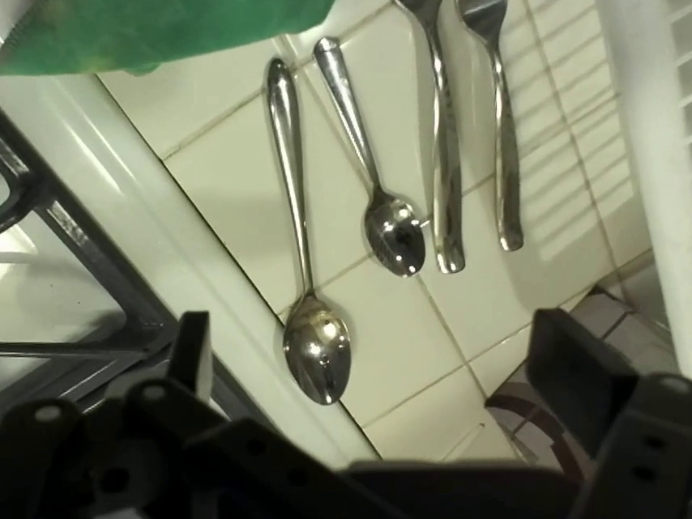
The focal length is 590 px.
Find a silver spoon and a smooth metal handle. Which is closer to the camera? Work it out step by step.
Silver spoon: pixel (393, 236), depth ~ 31.7 cm
Smooth metal handle: pixel (281, 98), depth ~ 28.8 cm
Comparison: 28.8 < 31.7
Answer: smooth metal handle
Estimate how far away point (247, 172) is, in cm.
30.2
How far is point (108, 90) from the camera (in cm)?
27.1
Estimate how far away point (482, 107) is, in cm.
31.3
